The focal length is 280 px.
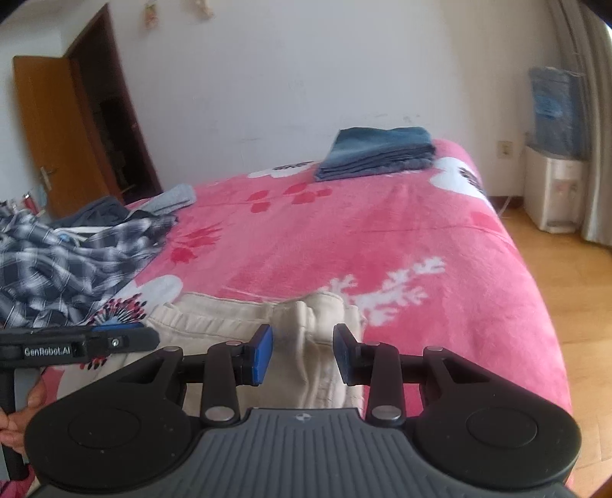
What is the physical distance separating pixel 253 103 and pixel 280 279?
1.394 metres

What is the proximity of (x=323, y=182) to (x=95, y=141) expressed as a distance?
8.442 feet

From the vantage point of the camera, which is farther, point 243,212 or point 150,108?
point 150,108

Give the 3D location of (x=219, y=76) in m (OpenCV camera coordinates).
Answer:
(-0.470, -1.042, 1.306)

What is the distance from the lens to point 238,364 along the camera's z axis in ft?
0.282

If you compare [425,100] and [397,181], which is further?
[425,100]

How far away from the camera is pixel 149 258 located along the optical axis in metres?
0.448

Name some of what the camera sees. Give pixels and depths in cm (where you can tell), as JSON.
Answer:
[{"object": "pink floral blanket", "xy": [401, 237], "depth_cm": 30.5}, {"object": "white wall", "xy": [306, 76], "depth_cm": 120.0}, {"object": "wooden door", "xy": [57, 134]}]

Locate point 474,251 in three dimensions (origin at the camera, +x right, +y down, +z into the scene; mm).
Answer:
(170, -10, 246)

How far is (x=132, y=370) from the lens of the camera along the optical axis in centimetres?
6.8

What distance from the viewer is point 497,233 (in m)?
0.274

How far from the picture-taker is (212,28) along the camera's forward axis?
1.129 meters

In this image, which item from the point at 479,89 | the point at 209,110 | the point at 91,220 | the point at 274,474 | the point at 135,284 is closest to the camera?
the point at 274,474

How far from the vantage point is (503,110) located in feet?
3.153

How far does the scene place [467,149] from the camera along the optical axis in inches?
45.49

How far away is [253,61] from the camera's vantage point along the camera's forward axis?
121.4 cm

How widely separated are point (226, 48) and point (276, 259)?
4.892ft

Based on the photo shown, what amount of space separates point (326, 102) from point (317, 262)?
124.1 centimetres
